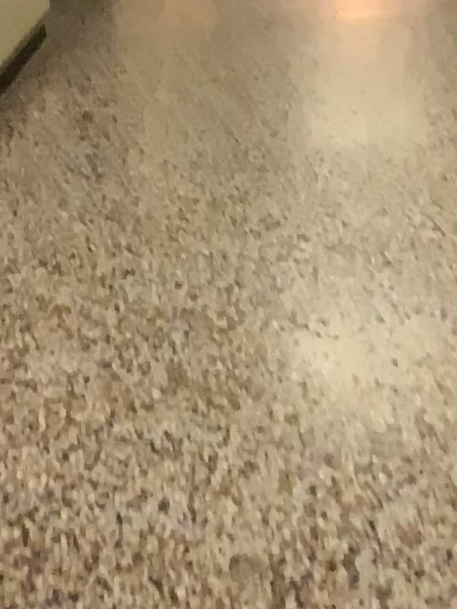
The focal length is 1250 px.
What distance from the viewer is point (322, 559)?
2.28m

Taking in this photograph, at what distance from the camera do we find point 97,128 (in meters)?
4.49

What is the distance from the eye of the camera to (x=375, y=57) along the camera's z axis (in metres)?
4.90

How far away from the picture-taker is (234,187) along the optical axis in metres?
3.87

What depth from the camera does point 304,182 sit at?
386 cm

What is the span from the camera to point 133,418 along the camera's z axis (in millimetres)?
2779

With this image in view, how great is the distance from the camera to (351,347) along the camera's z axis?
295 centimetres

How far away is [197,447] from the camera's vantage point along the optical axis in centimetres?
265

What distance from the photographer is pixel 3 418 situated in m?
2.83
